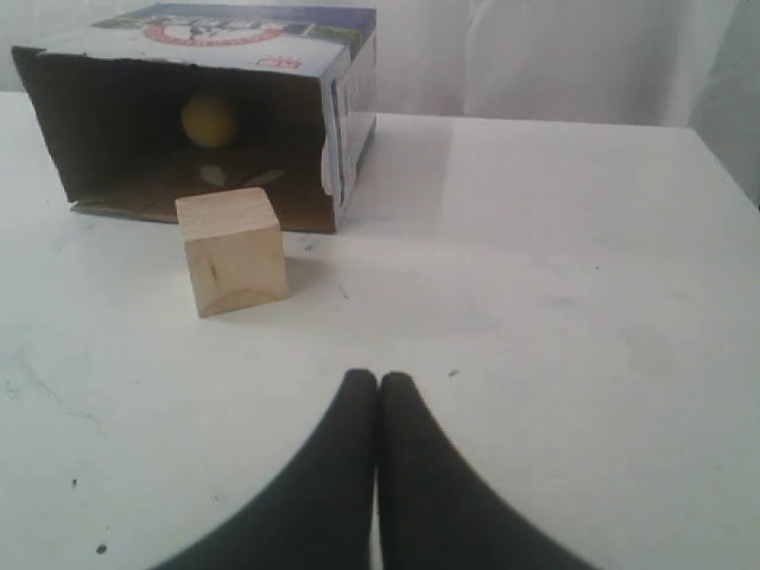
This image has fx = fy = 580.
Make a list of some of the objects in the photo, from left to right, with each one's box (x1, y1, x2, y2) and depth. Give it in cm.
1. open cardboard box: [13, 4, 375, 232]; 52.5 cm
2. wooden block: [176, 188, 287, 317]; 37.2 cm
3. yellow ball: [182, 95, 239, 148]; 59.8 cm

